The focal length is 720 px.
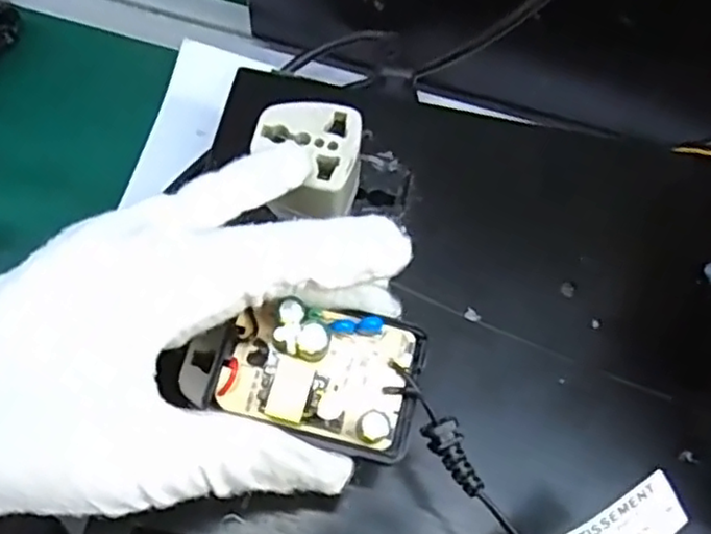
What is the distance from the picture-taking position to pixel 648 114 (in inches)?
13.59

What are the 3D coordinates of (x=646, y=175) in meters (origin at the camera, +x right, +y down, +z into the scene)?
(0.122, -0.038, 0.301)

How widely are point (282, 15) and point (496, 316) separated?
0.204m

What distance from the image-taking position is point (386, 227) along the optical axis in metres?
0.188

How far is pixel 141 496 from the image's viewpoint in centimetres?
18.6

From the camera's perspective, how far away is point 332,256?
180 mm

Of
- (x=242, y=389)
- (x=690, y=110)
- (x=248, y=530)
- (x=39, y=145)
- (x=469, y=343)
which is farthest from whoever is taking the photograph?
(x=39, y=145)

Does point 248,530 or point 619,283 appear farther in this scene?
point 619,283

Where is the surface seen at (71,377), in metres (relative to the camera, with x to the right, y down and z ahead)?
(-0.071, 0.028, 0.180)

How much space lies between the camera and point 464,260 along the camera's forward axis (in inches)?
11.01

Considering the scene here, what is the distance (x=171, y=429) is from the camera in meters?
0.185

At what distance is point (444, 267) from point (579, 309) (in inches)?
2.12

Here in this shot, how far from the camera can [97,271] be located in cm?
18.5

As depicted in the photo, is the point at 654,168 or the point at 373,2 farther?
the point at 373,2

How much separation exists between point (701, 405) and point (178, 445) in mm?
188

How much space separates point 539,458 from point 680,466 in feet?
0.164

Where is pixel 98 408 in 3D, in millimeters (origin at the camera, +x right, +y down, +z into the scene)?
(-65, 35, 180)

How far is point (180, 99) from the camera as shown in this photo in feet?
1.210

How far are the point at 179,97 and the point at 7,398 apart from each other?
0.739 feet

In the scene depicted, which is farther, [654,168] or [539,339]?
[654,168]

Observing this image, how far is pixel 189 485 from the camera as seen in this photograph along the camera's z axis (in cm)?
18.8

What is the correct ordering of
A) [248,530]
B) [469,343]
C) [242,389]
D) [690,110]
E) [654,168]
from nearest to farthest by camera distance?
[242,389]
[248,530]
[469,343]
[654,168]
[690,110]

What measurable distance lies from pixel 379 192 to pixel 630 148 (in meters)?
0.111
